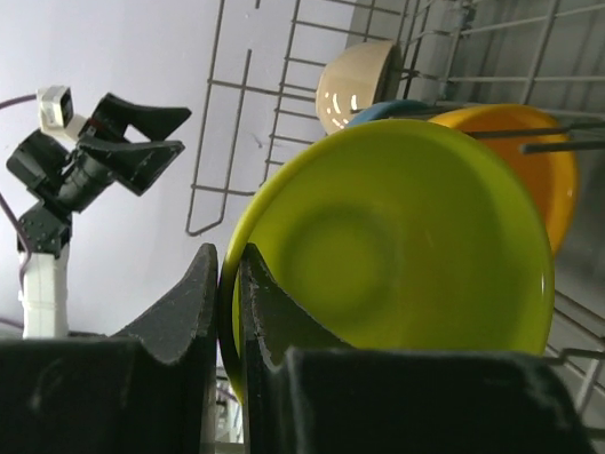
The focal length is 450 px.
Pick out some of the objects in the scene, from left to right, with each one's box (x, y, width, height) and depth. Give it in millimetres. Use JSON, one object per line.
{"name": "beige cup", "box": [316, 41, 85, 94], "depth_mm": 398}
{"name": "blue bowl", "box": [347, 99, 82, 28], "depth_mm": 322}
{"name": "orange bowl", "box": [430, 104, 149, 150], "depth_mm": 243}

